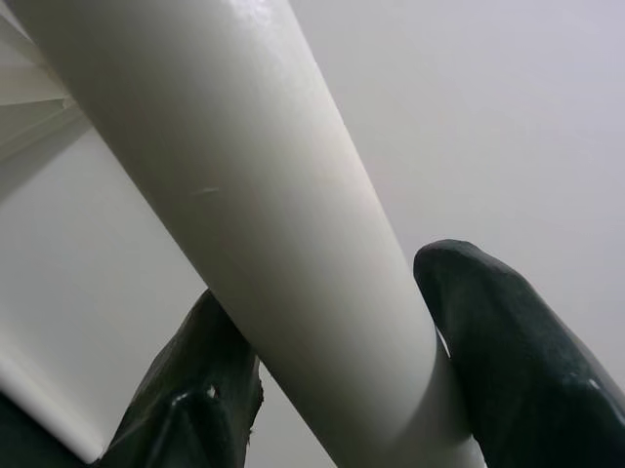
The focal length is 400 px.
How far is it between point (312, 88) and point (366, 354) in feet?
0.139

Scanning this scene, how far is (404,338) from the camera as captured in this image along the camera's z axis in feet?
0.215

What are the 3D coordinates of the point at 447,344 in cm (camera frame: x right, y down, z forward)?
(2.7, 2.3, 7.9)

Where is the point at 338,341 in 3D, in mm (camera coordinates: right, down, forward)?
(4, 17, 61)

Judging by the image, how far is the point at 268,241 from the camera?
0.185ft

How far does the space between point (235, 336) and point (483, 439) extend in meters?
0.045

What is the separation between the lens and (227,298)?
6.3cm

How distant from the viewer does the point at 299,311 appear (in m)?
0.059

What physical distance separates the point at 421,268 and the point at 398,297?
27mm

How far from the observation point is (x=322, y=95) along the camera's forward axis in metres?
0.063

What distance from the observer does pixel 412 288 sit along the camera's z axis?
7.1 centimetres

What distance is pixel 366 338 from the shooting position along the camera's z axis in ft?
0.203

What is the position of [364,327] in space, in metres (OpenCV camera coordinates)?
(0.008, 0.015, 0.062)

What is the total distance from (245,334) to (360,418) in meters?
0.024

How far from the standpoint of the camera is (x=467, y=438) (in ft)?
0.239

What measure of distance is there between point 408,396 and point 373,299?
0.019 m

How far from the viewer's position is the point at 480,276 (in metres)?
0.072
